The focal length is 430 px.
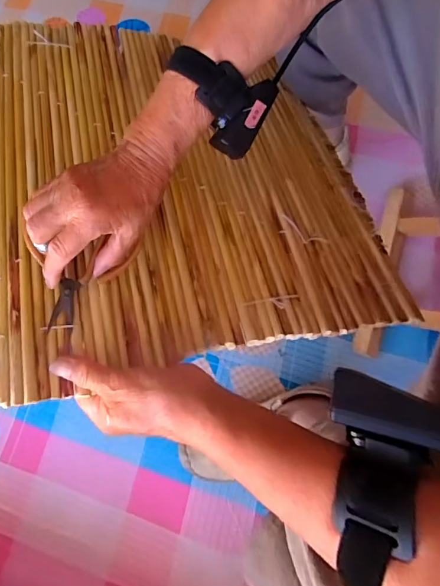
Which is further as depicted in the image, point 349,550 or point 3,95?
point 3,95

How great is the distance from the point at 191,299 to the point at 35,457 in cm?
43.2

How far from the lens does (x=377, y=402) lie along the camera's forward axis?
305mm

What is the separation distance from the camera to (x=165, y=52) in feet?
1.671

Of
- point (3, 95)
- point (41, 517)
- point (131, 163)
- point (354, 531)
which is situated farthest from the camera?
point (41, 517)

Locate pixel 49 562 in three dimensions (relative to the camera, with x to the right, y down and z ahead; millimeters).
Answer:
(-243, 351, 638)

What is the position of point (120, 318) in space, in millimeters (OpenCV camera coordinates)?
(-89, 17, 364)

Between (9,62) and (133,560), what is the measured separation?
663 millimetres

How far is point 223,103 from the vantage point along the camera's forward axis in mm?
321

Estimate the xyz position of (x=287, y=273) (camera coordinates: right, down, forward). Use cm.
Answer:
(5.7, -2.7, 44.0)

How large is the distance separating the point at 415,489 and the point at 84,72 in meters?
0.462

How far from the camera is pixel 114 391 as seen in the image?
1.026 ft

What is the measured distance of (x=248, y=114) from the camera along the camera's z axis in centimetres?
35.4

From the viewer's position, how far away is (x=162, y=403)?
0.306 m

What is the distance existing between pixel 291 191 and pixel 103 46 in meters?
0.290

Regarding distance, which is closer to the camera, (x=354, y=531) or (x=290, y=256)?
(x=354, y=531)

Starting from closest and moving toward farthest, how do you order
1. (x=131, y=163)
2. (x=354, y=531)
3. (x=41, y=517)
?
(x=354, y=531), (x=131, y=163), (x=41, y=517)

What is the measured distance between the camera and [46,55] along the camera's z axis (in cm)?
42.1

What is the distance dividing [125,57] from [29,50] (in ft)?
0.396

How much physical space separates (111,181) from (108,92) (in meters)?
0.203

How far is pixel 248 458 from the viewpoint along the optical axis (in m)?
0.295

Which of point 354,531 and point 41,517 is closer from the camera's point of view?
point 354,531

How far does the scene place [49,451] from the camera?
0.659m
